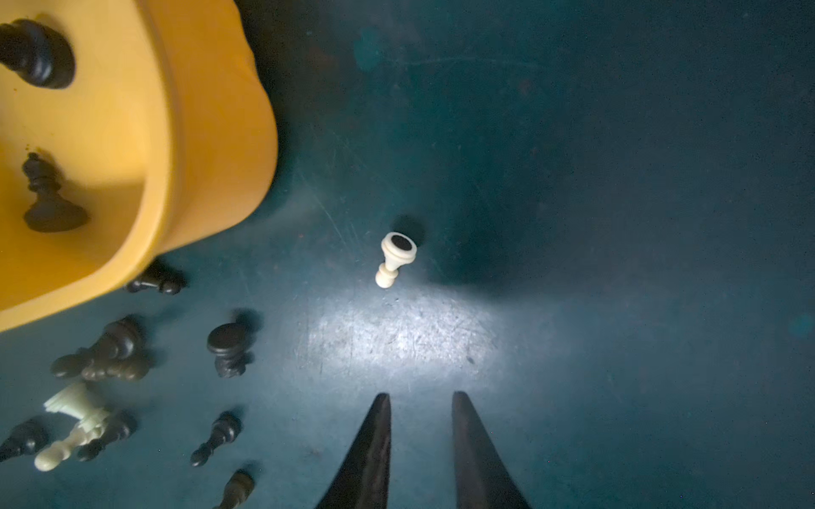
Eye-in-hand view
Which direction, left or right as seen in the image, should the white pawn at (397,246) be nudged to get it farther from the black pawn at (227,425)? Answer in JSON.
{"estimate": "right"}
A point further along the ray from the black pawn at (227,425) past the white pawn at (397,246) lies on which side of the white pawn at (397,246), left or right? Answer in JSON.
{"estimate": "right"}
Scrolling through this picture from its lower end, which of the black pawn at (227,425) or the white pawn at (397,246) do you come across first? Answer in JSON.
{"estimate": "the black pawn"}
